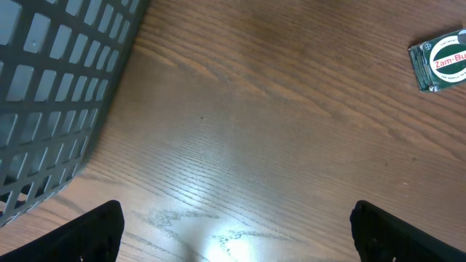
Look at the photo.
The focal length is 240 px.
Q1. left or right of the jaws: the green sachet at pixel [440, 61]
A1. right

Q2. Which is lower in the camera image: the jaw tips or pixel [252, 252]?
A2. pixel [252, 252]

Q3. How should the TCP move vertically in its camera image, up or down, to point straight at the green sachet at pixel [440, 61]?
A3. up

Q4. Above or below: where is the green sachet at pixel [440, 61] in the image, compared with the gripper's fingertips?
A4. above

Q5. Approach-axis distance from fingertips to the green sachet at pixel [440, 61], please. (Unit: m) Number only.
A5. 0.224

